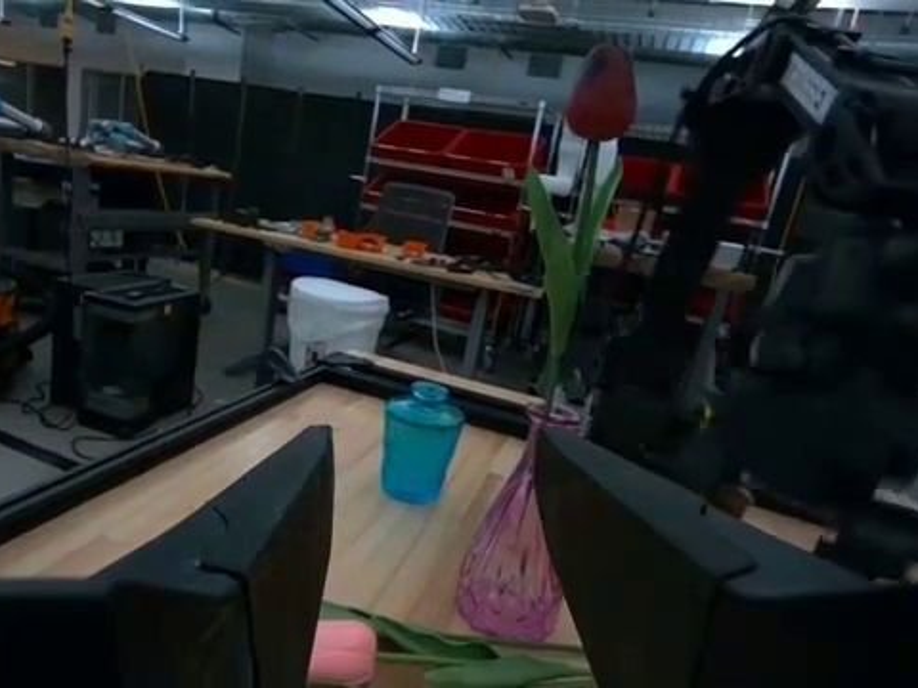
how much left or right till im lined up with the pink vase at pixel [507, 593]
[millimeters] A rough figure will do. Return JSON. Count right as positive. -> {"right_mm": 69}
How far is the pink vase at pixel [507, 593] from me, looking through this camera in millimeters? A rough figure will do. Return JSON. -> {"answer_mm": 396}
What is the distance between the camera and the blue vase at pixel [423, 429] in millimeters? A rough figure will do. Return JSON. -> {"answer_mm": 517}
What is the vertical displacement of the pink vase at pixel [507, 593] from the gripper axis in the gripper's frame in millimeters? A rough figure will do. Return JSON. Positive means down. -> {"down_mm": 227}
